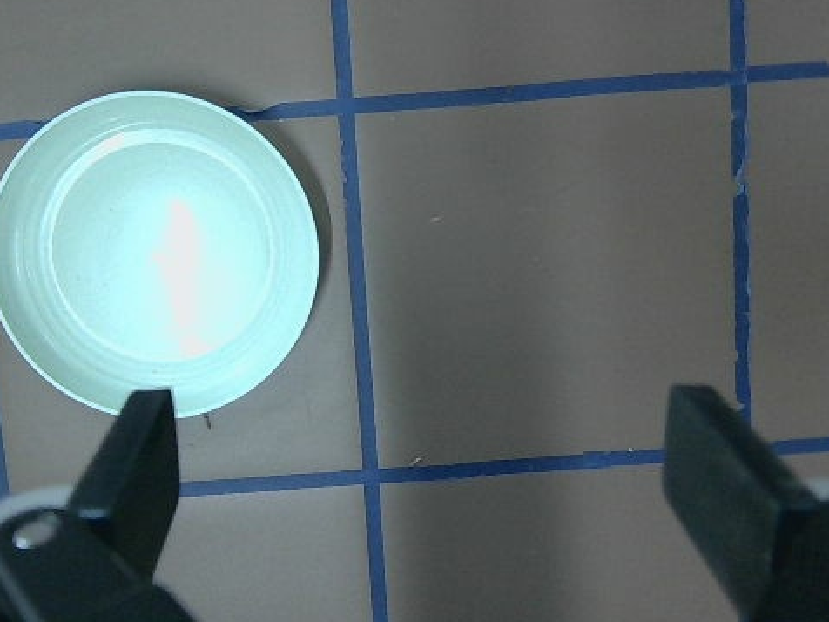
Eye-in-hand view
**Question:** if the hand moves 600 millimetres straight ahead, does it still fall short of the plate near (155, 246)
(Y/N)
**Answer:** N

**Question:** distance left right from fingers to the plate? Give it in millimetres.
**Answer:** My estimate is 145 millimetres to the left.

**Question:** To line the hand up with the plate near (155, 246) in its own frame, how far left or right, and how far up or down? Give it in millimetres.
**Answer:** Move the gripper 145 millimetres to the left and 55 millimetres down.

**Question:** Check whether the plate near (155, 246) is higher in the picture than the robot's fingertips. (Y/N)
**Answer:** Y.

